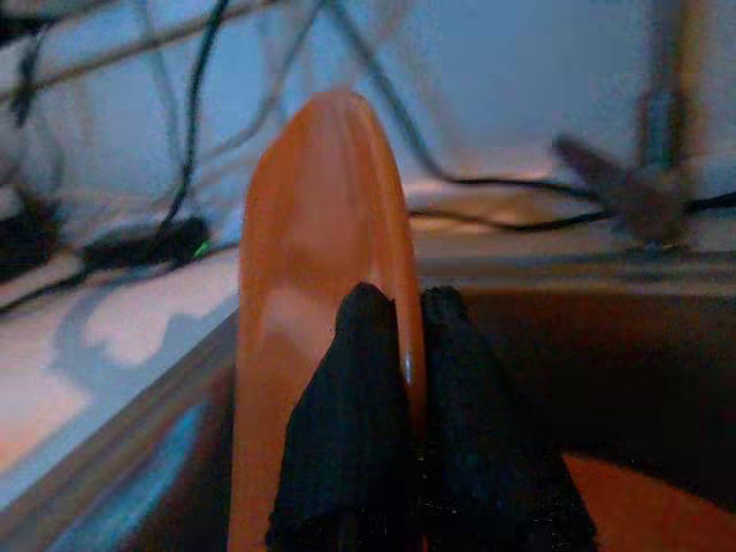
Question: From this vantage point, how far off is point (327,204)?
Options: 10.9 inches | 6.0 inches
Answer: 6.0 inches

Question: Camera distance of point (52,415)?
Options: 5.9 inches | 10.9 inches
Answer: 10.9 inches

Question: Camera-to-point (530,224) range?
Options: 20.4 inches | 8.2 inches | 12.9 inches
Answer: 12.9 inches

